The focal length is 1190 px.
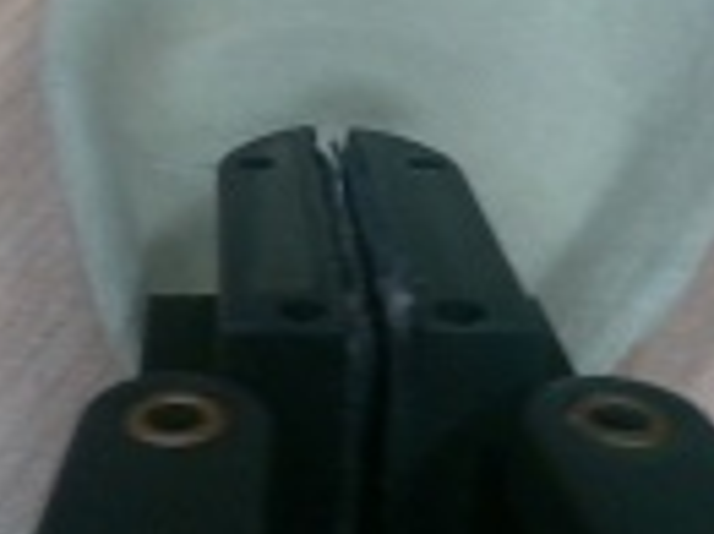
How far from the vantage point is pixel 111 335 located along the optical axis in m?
0.105

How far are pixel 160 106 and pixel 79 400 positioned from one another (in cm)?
2.9

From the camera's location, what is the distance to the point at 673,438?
7.3 centimetres

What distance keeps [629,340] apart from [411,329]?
0.113ft

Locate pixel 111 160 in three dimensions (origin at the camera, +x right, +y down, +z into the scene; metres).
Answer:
(-0.021, -0.009, 0.101)

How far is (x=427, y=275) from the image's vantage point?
0.269 ft

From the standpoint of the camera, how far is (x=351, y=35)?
0.108 m

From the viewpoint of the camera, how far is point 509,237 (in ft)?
0.330

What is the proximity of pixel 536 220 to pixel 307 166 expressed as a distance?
0.065 feet

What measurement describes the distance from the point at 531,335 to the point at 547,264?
0.023 m

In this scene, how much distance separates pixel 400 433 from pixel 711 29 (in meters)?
0.067

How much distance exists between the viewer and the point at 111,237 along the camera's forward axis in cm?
10.2

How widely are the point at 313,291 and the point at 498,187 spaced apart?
0.089ft

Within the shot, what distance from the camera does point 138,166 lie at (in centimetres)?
10.2

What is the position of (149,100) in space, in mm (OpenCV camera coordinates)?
(-19, -15, 105)

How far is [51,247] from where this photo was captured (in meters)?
0.113

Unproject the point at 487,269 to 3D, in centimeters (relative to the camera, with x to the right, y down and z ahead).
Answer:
(0.9, 0.0, 8.3)

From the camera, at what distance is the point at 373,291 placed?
83 millimetres
